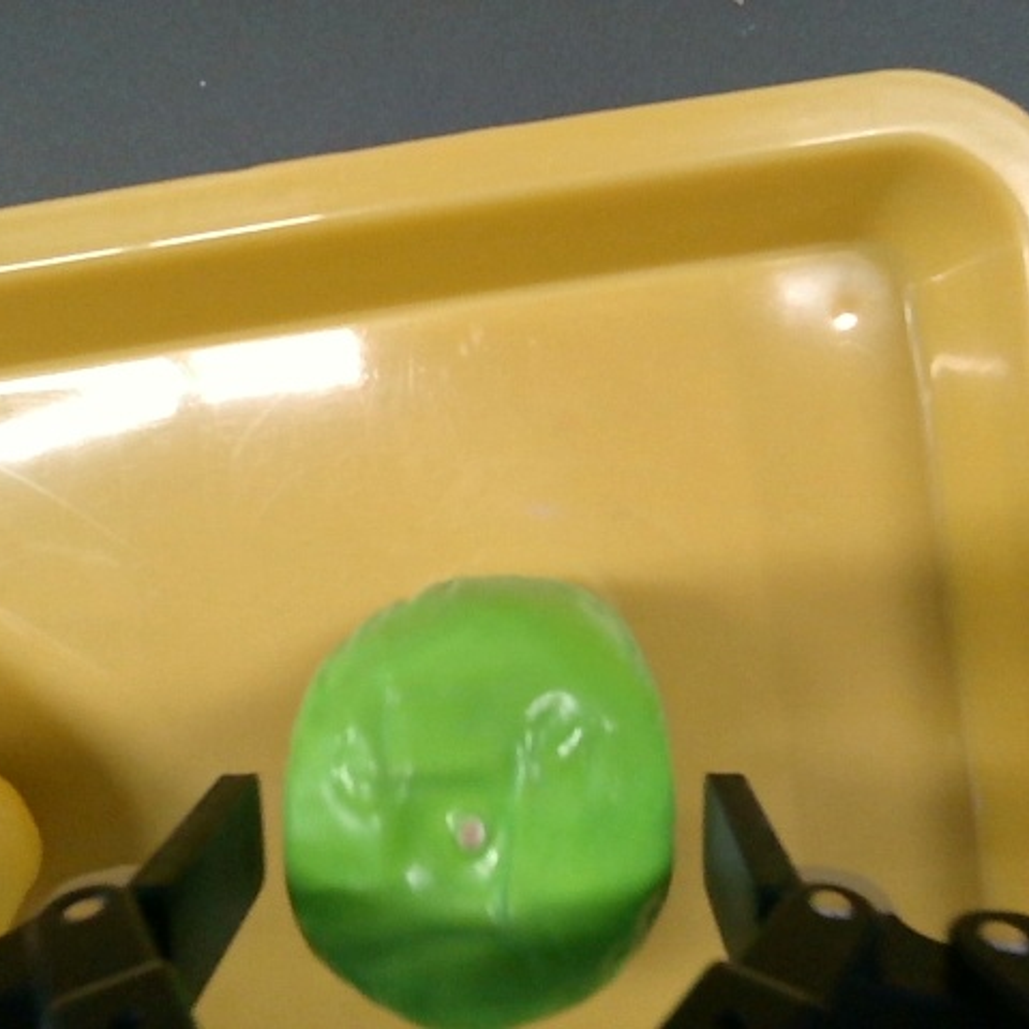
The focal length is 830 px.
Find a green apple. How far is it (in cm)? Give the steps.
Location: (474, 789)
Edge pixels: (286, 802), (674, 802)
Size in the image = 674 − 286 = 388 px
Real size ≈ 6.0 cm
Depth = focal length × real size ÷ size in the image = 830 × 6.0 ÷ 388 = 12.8 cm
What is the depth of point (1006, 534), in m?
0.167
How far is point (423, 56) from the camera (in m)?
0.178
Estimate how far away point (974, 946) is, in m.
0.096
